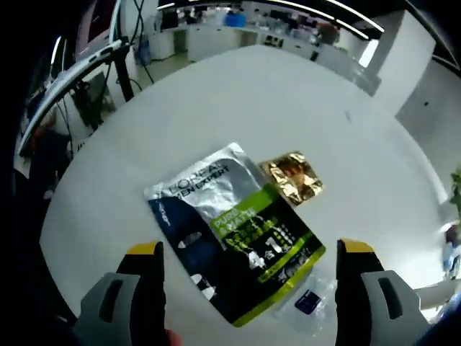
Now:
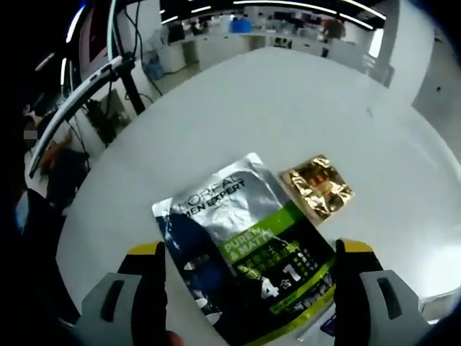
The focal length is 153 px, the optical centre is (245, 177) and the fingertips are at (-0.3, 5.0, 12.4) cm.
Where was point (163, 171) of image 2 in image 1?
[153, 156]
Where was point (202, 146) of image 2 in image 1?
[190, 135]
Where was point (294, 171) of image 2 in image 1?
[272, 162]
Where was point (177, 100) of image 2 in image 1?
[168, 89]
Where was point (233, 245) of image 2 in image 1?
[222, 222]
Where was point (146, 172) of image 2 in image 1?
[136, 157]
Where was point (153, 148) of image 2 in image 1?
[143, 134]
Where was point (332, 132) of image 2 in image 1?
[309, 133]
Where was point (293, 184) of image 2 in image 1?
[271, 174]
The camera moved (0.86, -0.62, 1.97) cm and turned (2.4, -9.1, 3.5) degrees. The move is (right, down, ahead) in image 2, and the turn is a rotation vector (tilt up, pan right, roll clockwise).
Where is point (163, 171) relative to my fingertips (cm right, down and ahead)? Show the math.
Match in image 1: (153, 156)
Lens distortion: too large to triangulate
Depth by eye ≈ 15.6 cm
Right of the camera ≈ -9.3 cm
Down from the camera ≈ -0.7 cm
From the fingertips = (right, down, depth) - fingertips = (-9.3, -0.7, 15.6) - (-0.3, 5.0, 12.4) = (-9.0, -5.7, 3.2) cm
Between the fingers? no
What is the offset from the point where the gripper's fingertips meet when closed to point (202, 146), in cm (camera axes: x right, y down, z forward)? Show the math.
Match in image 1: (190, 135)
Lens distortion: too large to triangulate
Depth by eye ≈ 17.4 cm
Right of the camera = (x - centre x) × depth / focal length = (202 - 245) × 17.4 / 153 = -4.9 cm
Down from the camera = (y - centre y) × depth / focal length = (146 - 177) × 17.4 / 153 = -3.5 cm
From the fingertips = (right, down, depth) - fingertips = (-4.9, -3.5, 17.4) - (-0.3, 5.0, 12.4) = (-4.6, -8.5, 5.0) cm
Between the fingers? no
